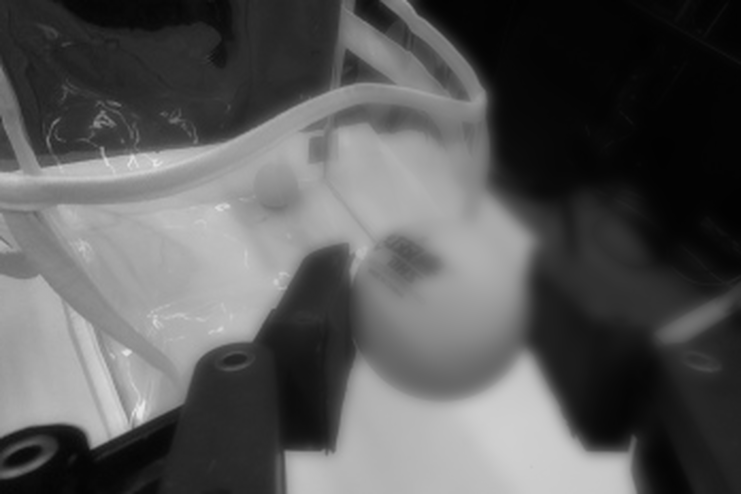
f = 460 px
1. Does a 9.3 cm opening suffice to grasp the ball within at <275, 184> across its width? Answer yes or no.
Yes.
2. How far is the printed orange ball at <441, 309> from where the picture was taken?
7.2 cm.
